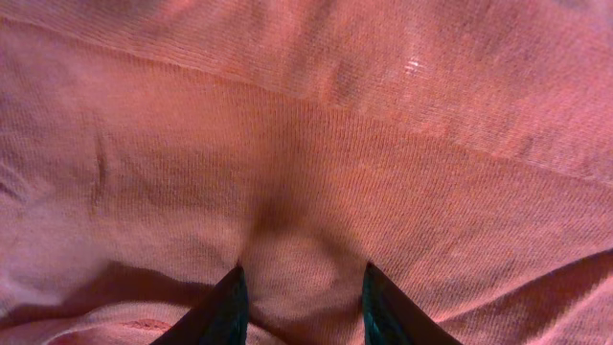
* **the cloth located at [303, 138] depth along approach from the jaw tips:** 0.6 inches
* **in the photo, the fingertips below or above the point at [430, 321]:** above
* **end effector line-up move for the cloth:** 0.0 inches left, 1.6 inches up
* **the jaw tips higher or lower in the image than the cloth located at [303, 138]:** lower
